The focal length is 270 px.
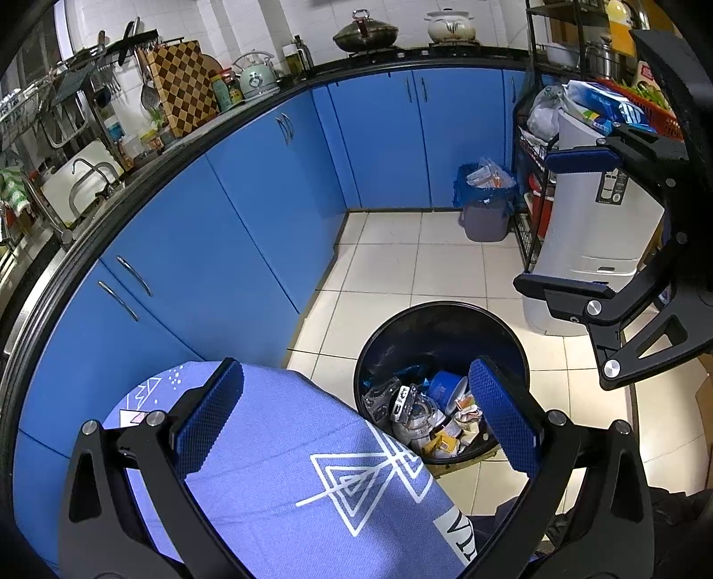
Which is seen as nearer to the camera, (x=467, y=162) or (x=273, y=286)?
(x=273, y=286)

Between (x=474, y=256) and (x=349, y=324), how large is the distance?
0.609 meters

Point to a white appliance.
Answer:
(593, 223)

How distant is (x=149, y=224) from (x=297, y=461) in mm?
521

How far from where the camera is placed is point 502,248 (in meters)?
1.108

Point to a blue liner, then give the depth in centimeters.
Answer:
(468, 194), 102.7 centimeters

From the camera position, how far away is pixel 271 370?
0.289 m

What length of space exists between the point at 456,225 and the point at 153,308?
4.195 feet

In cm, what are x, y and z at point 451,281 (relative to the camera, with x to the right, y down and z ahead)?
(38.6, -2.0, 106.2)

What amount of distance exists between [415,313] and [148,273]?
516mm

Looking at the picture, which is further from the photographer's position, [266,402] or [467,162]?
[467,162]

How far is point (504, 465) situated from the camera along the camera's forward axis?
57.4 centimetres

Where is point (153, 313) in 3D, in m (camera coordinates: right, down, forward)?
(-0.421, 0.057, 0.459)

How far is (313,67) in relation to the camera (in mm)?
1271

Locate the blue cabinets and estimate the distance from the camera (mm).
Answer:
[250, 214], 748 mm

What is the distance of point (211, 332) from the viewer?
0.624 meters

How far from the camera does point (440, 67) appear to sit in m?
0.791

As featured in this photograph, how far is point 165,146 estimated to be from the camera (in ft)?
2.673

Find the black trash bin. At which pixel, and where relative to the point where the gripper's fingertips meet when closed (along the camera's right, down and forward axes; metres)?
(450, 321), offset (0.144, 0.018, 0.266)

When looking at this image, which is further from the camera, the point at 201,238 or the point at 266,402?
the point at 201,238

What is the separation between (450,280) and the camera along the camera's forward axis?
1067 millimetres
